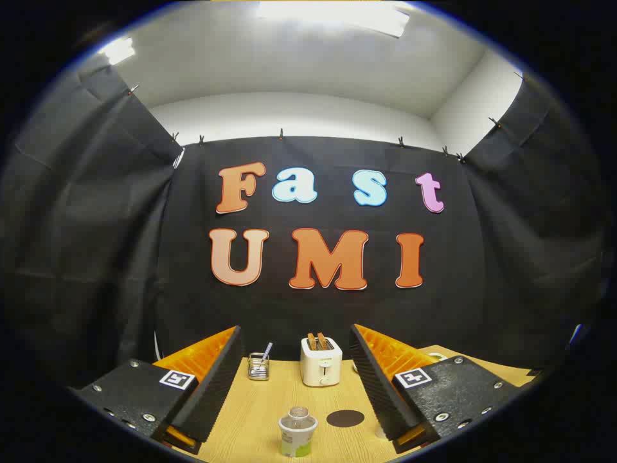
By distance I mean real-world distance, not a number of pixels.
spatial distance the point at (312, 348) to the point at (167, 142)	1.499m.
spatial distance the point at (455, 234) to the point at (218, 201)	1.293m.
spatial distance the point at (282, 245) to the point at (321, 170)	0.515m.
the point at (312, 348) range from camera	0.585m.
depth at the point at (167, 142)	1.019m.
the point at (189, 95) observed depth	1.936m.
